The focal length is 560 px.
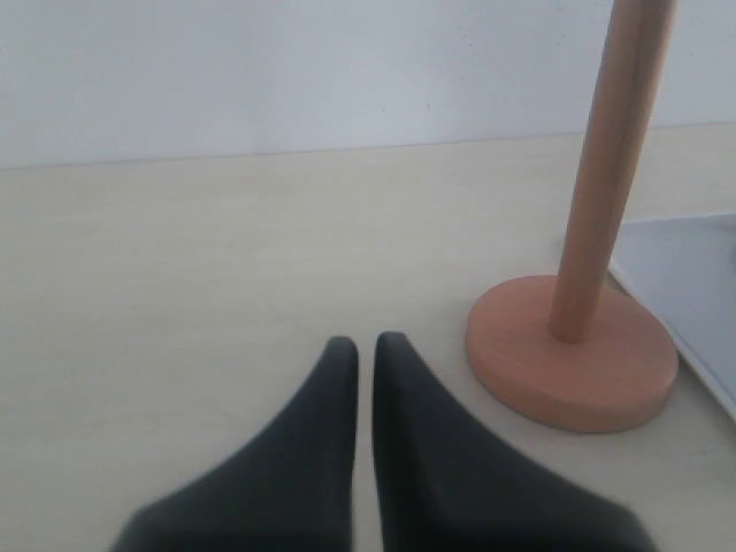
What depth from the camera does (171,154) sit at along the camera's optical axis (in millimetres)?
664

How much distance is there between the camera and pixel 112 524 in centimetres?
28.6

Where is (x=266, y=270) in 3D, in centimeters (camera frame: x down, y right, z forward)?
(1.7, -8.3, 47.0)

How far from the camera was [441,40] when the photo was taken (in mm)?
614

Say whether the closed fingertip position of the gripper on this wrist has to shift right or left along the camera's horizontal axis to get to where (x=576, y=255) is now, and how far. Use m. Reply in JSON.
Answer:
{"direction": "right", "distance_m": 0.118}

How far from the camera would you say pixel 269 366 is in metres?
0.38

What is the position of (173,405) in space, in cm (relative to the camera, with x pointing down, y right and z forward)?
(9.5, -11.9, 35.1)

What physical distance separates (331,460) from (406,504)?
10mm

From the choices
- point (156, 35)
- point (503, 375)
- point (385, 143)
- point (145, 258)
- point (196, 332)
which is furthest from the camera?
point (385, 143)

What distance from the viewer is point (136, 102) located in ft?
2.06

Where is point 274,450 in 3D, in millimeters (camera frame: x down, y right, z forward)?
(25, -12, 72)

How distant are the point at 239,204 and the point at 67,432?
11.21 inches

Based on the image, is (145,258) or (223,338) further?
(145,258)

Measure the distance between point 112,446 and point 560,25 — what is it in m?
0.58

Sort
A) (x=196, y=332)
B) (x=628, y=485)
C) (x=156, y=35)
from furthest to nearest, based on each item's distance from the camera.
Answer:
1. (x=156, y=35)
2. (x=196, y=332)
3. (x=628, y=485)

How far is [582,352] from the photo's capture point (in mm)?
347

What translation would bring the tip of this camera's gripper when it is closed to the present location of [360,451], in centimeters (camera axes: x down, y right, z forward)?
(8.2, -0.5, 20.1)

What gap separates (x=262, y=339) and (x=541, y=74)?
450 mm

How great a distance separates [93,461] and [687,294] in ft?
1.35

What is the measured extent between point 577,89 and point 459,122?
5.47 inches

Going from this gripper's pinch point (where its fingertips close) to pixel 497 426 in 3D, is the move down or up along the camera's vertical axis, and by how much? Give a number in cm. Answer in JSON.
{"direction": "down", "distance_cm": 7.0}

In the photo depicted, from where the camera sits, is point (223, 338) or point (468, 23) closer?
point (223, 338)

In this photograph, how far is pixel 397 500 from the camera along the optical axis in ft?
0.27

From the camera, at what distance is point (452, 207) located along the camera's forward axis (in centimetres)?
54.9

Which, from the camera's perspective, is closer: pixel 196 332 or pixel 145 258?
pixel 196 332

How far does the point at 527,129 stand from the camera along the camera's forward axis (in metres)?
0.68

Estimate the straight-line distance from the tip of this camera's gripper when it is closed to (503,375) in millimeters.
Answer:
236
